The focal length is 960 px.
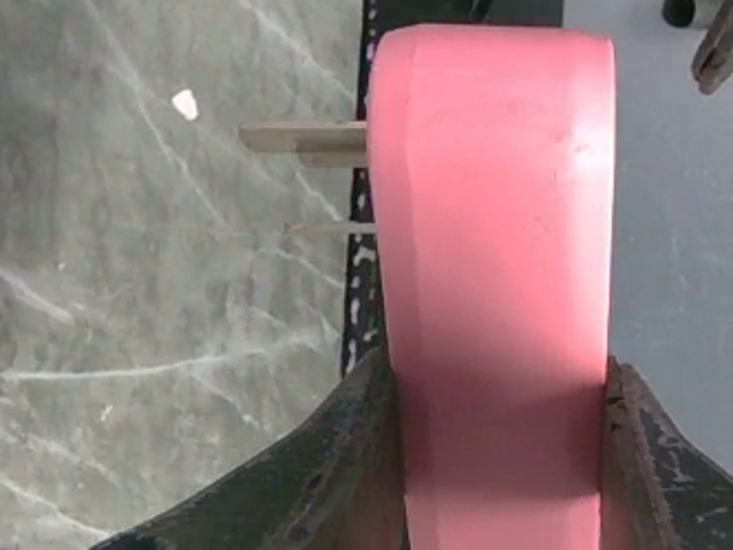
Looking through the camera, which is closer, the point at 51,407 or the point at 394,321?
the point at 394,321

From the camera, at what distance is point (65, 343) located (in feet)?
0.994

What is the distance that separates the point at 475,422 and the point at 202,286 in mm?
215

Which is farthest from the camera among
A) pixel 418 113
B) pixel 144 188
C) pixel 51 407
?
pixel 144 188

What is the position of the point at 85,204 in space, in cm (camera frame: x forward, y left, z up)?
(31.0, 8.3, 2.2)

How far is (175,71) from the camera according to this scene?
333 millimetres

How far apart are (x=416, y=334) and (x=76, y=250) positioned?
0.203 metres

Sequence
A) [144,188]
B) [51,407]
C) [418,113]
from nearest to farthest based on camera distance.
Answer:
1. [418,113]
2. [51,407]
3. [144,188]

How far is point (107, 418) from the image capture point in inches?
12.20

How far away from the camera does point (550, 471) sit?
133 mm

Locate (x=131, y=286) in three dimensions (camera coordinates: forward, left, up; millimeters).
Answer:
(318, 71, -3)

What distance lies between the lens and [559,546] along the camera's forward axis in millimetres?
139

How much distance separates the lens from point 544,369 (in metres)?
0.126

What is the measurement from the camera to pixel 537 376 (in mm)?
126

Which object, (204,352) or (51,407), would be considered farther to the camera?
(204,352)

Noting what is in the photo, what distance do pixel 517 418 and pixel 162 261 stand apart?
0.214m

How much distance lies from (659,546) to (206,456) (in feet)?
0.881

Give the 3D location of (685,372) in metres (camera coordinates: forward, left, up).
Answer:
(0.532, -0.185, -0.057)

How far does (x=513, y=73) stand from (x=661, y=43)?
0.471 metres

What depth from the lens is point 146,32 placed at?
1.072 ft

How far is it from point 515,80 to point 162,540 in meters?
0.063

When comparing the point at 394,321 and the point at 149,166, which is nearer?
the point at 394,321

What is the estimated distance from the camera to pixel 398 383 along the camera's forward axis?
130 millimetres
